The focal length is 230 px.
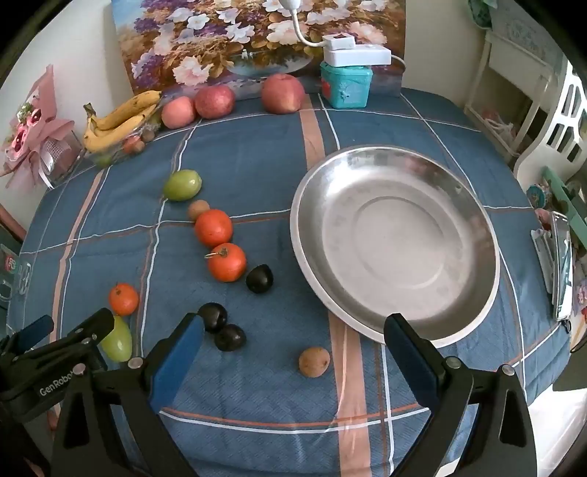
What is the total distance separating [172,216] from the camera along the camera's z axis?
0.813 ft

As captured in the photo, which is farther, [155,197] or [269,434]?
[155,197]

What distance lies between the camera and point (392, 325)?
9.4cm

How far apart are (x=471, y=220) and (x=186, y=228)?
1.102 ft

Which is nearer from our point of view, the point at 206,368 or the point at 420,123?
the point at 206,368

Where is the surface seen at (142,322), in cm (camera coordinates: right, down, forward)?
(-15.8, 7.4, 19.1)

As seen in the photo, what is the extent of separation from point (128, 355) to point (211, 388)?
0.095 metres

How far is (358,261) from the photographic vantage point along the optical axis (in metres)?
0.210

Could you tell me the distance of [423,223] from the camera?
0.738ft

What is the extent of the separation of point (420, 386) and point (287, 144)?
302 mm

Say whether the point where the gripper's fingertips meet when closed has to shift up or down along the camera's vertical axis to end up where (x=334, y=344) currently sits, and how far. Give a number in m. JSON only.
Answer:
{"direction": "down", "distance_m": 0.042}

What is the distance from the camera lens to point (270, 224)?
23.3 cm

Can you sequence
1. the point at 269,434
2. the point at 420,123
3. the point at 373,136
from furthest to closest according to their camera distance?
the point at 420,123 > the point at 373,136 > the point at 269,434

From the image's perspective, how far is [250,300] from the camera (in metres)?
0.199

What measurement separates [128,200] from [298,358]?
1.049 ft

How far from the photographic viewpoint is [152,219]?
9.80 inches

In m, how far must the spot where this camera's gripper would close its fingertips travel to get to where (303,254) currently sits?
0.063

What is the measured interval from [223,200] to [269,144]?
0.358 ft

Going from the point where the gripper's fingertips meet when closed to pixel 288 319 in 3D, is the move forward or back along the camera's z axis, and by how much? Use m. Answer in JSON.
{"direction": "forward", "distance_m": 0.060}

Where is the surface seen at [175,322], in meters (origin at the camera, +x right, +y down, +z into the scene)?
(-0.114, 0.068, 0.191)

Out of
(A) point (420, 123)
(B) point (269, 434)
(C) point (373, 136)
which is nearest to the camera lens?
(B) point (269, 434)

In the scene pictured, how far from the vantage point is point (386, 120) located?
1.035 feet

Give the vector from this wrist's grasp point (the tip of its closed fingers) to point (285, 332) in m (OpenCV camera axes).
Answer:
(-0.007, 0.032, 0.055)

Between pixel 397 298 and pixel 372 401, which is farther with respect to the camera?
pixel 397 298

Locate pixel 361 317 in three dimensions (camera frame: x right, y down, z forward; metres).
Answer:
(0.056, 0.053, 0.172)

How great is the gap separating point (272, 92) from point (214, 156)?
14.3 centimetres

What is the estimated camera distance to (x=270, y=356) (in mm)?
175
